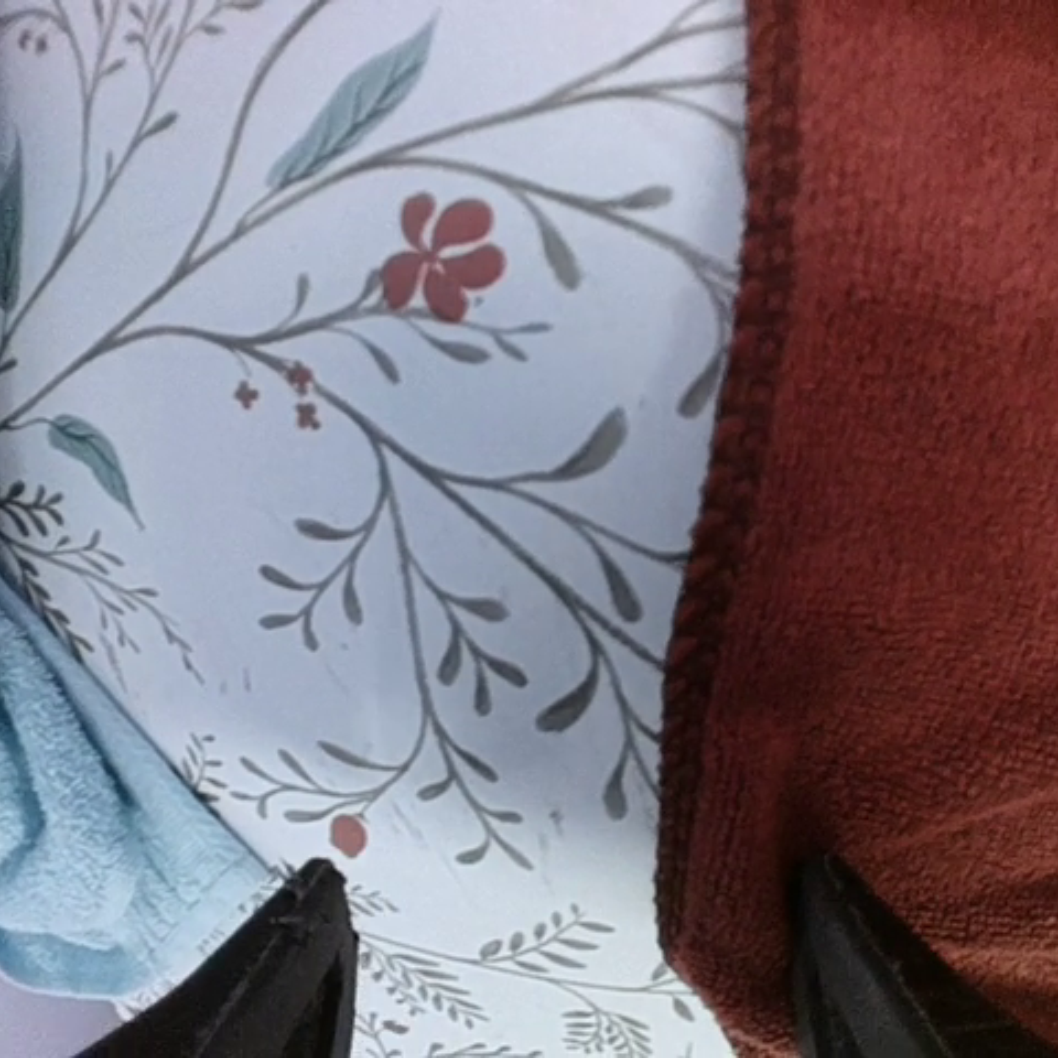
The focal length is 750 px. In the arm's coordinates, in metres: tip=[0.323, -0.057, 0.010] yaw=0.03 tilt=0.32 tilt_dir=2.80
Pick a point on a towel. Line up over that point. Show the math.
Towel: at (31, 814)
Going straight down, the gripper lands at: (592, 852)
Gap right in the image ≈ -0.112 m
Gap up in the image ≈ -0.016 m (measured parallel to the ground, though from here the point appears above the landing spot)
Image right, in the arm's axes = (cos(yaw), sin(yaw)) = (cos(0.03), sin(0.03)) = (1.000, 0.030)
Image up, in the arm's axes = (-sin(yaw), cos(yaw)) = (-0.030, 1.000)
Move = gap right * image right + gap up * image up = -0.112 * (1.000, 0.030) + (-0.016) * (-0.030, 1.000) = (-0.112, -0.019) m
New position = tip + move = (0.323, -0.057) + (-0.112, -0.019) = (0.211, -0.076) m
Length of the move = sqrt((-0.112)^2 + (-0.019)^2) = 0.114 m
Lined up already (within 0.02 m)? 0.114 >= 0.02, so no
